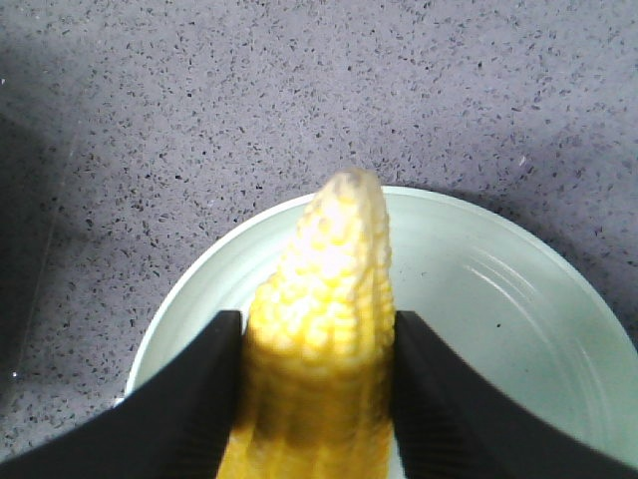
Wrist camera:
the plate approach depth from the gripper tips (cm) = 7
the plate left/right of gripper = right
